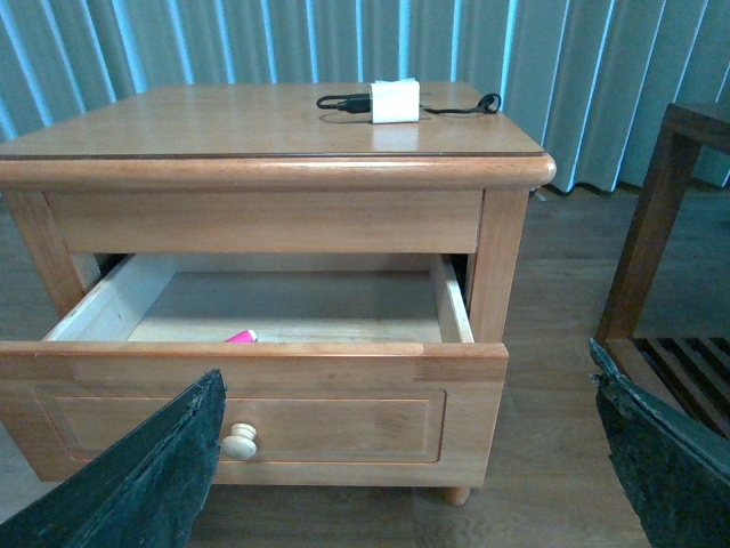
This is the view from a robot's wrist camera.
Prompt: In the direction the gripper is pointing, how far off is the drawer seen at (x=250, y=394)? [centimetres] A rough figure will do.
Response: 16

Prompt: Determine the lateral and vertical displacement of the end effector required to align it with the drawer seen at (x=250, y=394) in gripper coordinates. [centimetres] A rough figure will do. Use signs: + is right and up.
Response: (-9, -16)

